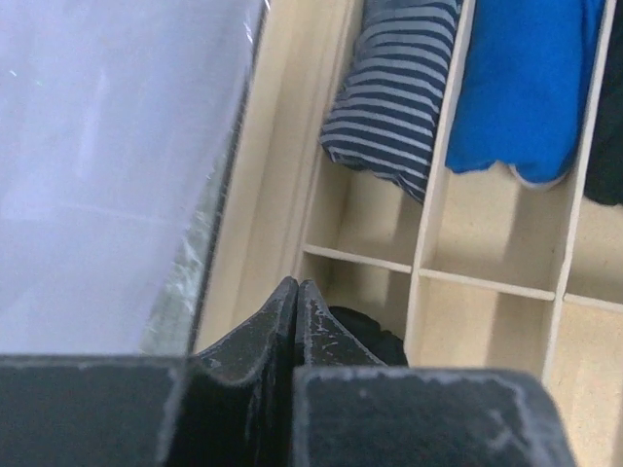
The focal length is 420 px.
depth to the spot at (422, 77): 20 cm
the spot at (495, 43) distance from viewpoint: 19 cm
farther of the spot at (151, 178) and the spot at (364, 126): the spot at (151, 178)
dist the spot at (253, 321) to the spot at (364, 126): 13 cm
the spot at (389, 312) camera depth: 23 cm
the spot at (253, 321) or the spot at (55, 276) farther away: the spot at (55, 276)
